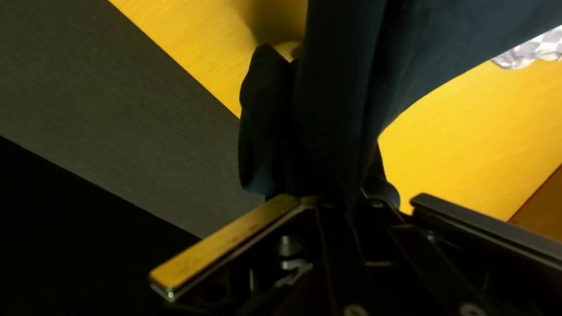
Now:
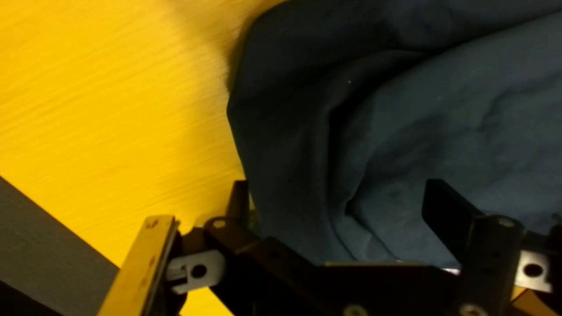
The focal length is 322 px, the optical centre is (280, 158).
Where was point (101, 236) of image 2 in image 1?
[218, 81]
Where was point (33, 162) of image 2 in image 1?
[165, 13]
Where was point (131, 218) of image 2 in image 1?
[238, 59]
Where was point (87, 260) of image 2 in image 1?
[191, 180]
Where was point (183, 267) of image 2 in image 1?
on the gripper
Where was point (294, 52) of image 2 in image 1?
out of view
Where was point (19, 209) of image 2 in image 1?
[133, 141]
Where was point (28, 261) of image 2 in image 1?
[148, 185]
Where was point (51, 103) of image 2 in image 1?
out of view
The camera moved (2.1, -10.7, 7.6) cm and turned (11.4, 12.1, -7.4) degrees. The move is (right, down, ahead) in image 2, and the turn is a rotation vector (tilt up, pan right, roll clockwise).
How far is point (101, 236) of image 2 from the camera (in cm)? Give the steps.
In image 1: (218, 81)
Lens distortion: small
With the camera's turn undone = (218, 81) rotated by (-11.4, -12.1, 7.4) degrees = (153, 132)
Parallax in y = 132 - 236 = -104 px
Pixels from centre = 132 - 158 = -26 px
Depth = (focal length × move down - pixels from centre × move ahead) / parallax = (322 × (-10.7) - (-26) × 7.6) / (-104) = (-3445.4 - (-197.6)) / (-104) = -3247.8 / (-104) = 31.2 cm
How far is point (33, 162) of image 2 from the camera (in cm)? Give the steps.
In image 1: (165, 13)
Lens distortion: small
With the camera's turn undone = (165, 13) rotated by (-11.4, -12.1, 7.4) degrees = (110, 57)
Parallax in y = 57 - 162 = -105 px
Pixels from centre = 57 - 158 = -101 px
Depth = (focal length × move down - pixels from centre × move ahead) / parallax = (322 × (-10.7) - (-101) × 7.6) / (-105) = (-3445.4 - (-767.6)) / (-105) = -2677.8 / (-105) = 25.5 cm
